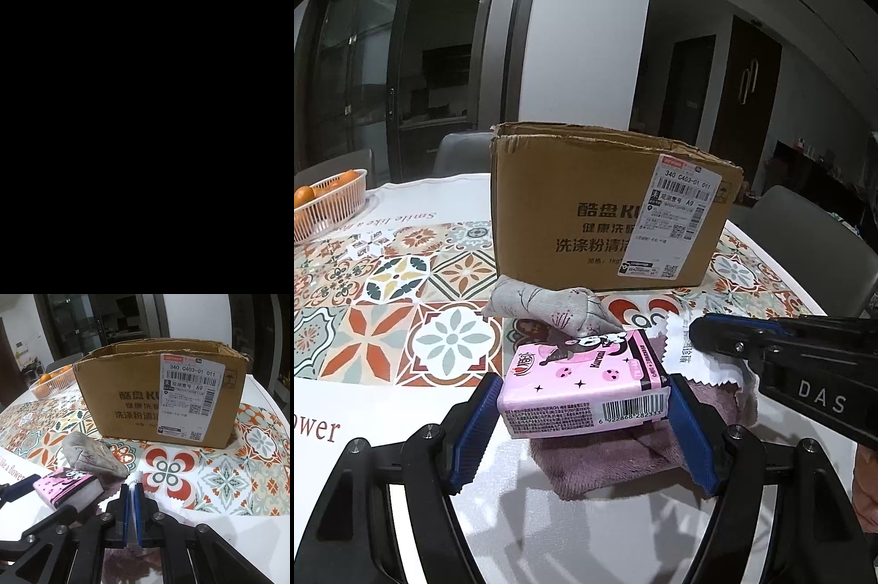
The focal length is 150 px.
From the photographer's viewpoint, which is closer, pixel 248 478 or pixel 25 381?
pixel 248 478

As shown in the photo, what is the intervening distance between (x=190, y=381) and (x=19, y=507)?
1.131ft

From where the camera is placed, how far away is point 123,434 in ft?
0.841

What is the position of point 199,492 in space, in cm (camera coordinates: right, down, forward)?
(7.5, 7.0, 17.7)

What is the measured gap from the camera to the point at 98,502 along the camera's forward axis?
16.2cm

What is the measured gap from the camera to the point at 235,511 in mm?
148

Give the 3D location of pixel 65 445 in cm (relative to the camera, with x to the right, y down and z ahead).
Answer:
(-9.5, 0.7, 15.5)

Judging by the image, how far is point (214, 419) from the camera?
18.5 cm

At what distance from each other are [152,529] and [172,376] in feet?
0.505

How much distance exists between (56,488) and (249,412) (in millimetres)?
402

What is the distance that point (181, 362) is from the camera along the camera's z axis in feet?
0.469

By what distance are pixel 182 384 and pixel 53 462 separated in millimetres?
264

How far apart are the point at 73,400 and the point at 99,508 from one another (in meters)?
0.396

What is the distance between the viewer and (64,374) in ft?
1.667

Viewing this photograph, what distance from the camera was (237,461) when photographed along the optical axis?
0.202 meters

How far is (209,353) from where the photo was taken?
0.126 metres

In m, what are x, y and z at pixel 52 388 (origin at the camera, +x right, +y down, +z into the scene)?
(-0.390, -0.226, 0.511)

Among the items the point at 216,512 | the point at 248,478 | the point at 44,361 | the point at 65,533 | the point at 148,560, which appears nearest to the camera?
the point at 65,533

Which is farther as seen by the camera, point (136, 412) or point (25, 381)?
point (25, 381)

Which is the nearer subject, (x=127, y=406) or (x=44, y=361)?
(x=127, y=406)

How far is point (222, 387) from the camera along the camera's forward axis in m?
0.150

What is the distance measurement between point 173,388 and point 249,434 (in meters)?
0.195

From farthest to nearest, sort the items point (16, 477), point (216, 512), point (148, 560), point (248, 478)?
point (16, 477), point (248, 478), point (216, 512), point (148, 560)
